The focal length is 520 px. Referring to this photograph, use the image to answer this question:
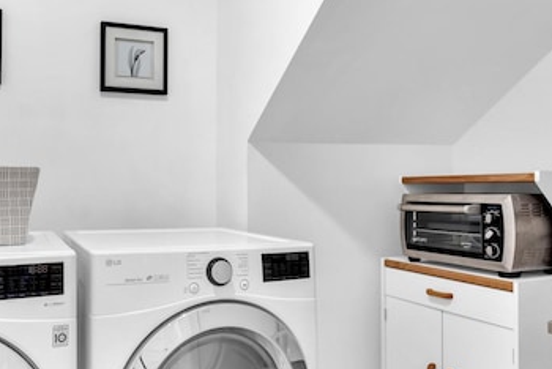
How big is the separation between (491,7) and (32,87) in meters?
1.77

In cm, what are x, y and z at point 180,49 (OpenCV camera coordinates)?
(-44, -61, 234)

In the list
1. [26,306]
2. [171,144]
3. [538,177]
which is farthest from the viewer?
[171,144]

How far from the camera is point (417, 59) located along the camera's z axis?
84.9 inches

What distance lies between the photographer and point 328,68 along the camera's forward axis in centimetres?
203

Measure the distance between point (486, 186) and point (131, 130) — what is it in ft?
5.09

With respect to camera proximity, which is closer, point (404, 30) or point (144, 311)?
point (144, 311)

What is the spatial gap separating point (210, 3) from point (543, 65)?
143 centimetres

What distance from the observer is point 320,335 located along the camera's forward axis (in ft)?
7.61

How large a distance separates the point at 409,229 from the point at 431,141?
0.51 metres

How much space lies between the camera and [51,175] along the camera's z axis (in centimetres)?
201

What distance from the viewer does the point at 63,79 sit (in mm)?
2060

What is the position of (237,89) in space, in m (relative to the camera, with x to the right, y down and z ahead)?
(-0.18, -0.41, 2.26)

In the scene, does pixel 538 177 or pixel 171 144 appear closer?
pixel 538 177

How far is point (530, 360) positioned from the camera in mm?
1857

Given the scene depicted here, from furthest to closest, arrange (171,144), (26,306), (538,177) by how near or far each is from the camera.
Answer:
(171,144) → (538,177) → (26,306)

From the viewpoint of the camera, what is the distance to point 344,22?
6.17ft

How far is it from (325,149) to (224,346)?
1.14 metres

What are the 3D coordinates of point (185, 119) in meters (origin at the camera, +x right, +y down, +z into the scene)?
(-0.42, -0.30, 2.34)

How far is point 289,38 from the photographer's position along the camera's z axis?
1.95 metres

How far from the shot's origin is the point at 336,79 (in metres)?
2.09

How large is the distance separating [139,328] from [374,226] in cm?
144

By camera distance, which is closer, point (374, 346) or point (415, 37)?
point (415, 37)
